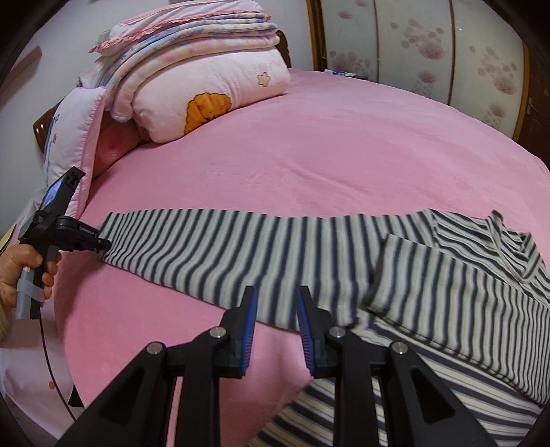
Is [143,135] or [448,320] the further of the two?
[143,135]

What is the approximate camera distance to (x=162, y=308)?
19.9 centimetres

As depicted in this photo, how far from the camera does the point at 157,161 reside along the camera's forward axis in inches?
17.72

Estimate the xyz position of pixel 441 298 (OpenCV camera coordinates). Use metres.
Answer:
(0.167, 0.062, 0.160)

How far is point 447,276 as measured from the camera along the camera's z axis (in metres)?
0.171

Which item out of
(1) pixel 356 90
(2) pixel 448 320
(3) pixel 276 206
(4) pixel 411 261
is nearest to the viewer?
(2) pixel 448 320

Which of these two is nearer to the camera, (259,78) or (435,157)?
(435,157)

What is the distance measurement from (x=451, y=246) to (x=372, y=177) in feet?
0.553

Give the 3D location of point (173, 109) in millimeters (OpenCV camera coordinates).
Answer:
(-291, -356, 457)

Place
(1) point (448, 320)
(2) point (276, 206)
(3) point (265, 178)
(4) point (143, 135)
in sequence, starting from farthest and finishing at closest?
(4) point (143, 135)
(3) point (265, 178)
(2) point (276, 206)
(1) point (448, 320)

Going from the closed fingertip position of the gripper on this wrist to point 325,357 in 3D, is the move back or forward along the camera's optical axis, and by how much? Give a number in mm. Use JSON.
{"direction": "back", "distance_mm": 61}

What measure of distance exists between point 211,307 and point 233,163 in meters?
0.283

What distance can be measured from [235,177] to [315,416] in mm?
349

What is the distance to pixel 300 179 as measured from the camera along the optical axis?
32.2cm

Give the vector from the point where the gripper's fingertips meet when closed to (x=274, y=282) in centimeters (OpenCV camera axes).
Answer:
(-0.3, 0.8, 7.1)

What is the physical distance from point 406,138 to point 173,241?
0.541m

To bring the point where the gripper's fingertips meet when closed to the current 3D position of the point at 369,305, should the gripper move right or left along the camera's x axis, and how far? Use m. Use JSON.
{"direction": "right", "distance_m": 0.082}

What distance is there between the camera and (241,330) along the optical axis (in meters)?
0.084

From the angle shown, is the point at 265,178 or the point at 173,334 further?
the point at 265,178

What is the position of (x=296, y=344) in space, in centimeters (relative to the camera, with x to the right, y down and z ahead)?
(1.7, 9.4, 16.7)

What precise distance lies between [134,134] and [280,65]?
60.6 cm

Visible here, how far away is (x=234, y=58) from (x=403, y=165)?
2.019 ft

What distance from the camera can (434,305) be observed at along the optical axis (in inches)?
6.19

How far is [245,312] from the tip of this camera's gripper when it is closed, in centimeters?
3.7

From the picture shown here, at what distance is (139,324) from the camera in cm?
18.7

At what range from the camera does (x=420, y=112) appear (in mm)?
579

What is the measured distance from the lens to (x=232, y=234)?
0.254 metres
